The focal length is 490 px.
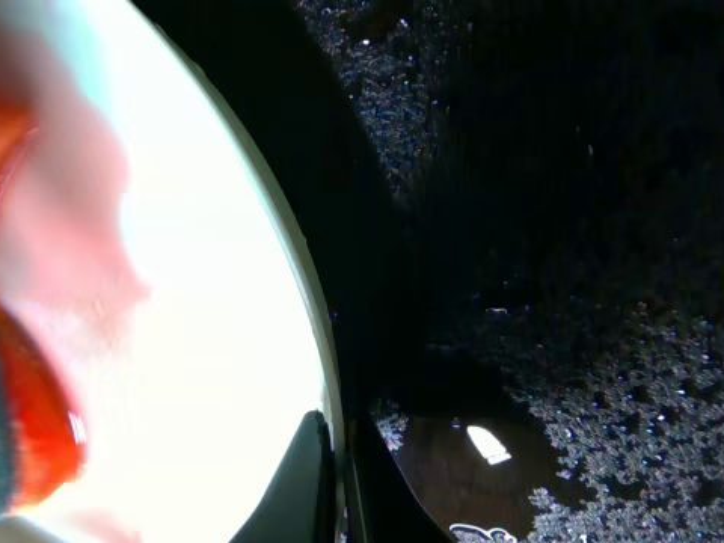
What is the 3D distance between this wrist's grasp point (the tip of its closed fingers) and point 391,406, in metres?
0.016

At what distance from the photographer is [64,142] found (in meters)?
0.103

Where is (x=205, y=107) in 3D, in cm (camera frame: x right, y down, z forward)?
(-3.0, -3.1, 9.0)

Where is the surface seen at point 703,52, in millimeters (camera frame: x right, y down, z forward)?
(45, -29, 68)

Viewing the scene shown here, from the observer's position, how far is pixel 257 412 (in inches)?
4.39

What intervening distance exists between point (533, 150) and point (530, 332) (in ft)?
0.102

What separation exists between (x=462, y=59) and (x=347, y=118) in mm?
20

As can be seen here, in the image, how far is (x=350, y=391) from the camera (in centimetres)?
10.1

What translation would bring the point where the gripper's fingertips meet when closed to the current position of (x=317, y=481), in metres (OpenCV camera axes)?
(0.001, -0.005, -0.027)

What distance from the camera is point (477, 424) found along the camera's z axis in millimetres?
96

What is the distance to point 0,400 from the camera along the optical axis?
0.424 feet

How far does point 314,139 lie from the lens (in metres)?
0.086

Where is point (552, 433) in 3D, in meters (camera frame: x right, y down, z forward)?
(0.035, 0.030, 0.092)

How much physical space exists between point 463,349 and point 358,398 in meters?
0.025

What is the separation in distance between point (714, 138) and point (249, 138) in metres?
0.072

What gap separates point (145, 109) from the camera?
0.095 m

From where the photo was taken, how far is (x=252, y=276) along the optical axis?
3.93 inches

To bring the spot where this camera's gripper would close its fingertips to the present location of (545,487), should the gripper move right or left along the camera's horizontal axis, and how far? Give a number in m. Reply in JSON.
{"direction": "right", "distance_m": 0.043}

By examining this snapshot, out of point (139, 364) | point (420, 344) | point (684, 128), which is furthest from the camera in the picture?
point (139, 364)

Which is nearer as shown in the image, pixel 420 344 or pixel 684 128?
pixel 684 128

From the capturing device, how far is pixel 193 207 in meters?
0.099

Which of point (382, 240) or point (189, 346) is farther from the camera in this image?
point (189, 346)

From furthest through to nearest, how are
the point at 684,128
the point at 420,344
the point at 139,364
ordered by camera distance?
the point at 139,364 → the point at 420,344 → the point at 684,128

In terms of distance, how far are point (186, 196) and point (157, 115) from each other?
1.7 centimetres

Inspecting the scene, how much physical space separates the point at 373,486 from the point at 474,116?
56mm

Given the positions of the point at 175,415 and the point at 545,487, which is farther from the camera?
the point at 175,415

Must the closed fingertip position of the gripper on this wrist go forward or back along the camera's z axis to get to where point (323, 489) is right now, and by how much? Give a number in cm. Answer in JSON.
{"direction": "back", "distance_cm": 2.4}
